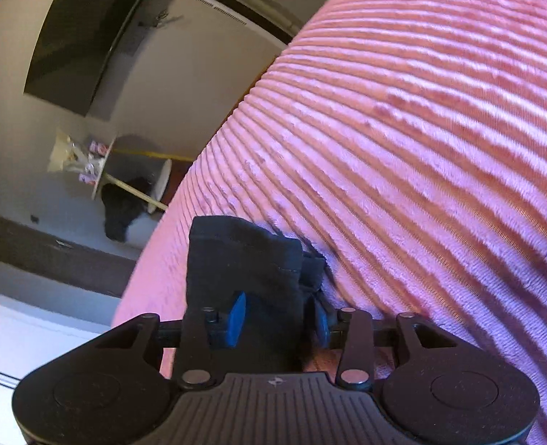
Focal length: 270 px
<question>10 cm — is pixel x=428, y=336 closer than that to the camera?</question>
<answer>yes</answer>
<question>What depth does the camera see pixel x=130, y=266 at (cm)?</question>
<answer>About 311.4 cm.</answer>
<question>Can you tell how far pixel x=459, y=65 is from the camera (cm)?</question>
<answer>About 10.0 cm from the camera.</answer>
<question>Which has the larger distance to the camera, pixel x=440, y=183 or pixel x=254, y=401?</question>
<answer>Pixel x=440, y=183, it's more distant.</answer>
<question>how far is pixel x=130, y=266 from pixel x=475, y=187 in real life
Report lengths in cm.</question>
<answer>Just about 361.2 cm.</answer>
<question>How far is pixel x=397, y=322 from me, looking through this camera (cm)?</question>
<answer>Maybe 8.6 cm.</answer>
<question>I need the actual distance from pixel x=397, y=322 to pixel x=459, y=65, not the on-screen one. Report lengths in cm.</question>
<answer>About 13.0 cm.</answer>
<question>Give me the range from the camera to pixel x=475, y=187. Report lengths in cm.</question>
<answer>Estimated at 8.6 cm.</answer>
